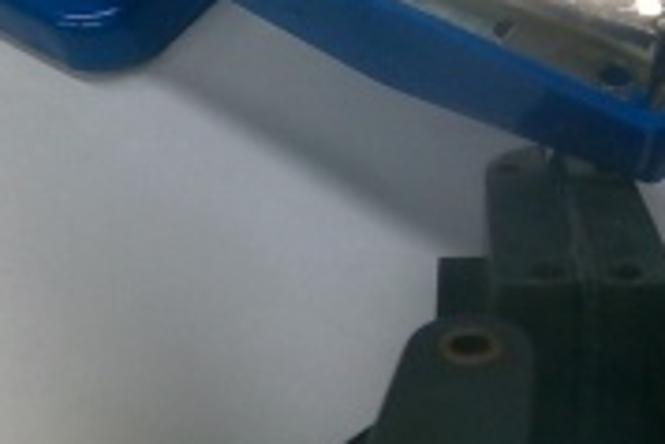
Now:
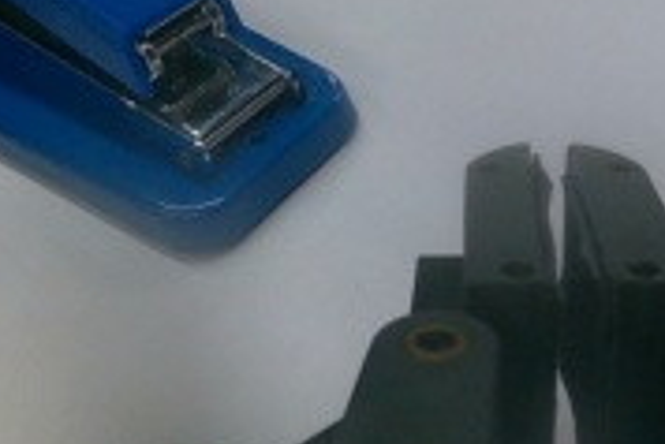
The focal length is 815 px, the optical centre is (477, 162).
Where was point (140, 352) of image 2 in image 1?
[39, 181]
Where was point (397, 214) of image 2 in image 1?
hidden
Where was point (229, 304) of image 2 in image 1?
[142, 126]
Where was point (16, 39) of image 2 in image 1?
out of view
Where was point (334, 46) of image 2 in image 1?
out of view
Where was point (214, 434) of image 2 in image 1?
[128, 269]
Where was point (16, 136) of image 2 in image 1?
out of view
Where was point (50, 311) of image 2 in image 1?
out of view
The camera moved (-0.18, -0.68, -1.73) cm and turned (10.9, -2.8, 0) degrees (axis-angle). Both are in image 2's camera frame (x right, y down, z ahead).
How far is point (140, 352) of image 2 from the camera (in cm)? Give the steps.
Same point in image 1: (39, 181)
Lens distortion: small
Without the rotation = (39, 181) rotated by (-10.9, 2.8, 0) degrees = (80, 336)
Shift in x = 80 - 140 = -60 px
Pixels from centre = 80 - 477 = -397 px
Depth = (focal length · move right - pixels from centre · move ahead) / shift = (815 · (-0.18) - (-397) · (-1.73)) / (-60) = (-146.7 - 686.81) / (-60) = -833.51 / (-60) = 13.9 cm
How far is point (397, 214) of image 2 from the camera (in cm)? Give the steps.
Same point in image 1: hidden, so can't triangulate
Depth by eye ≈ 15.9 cm
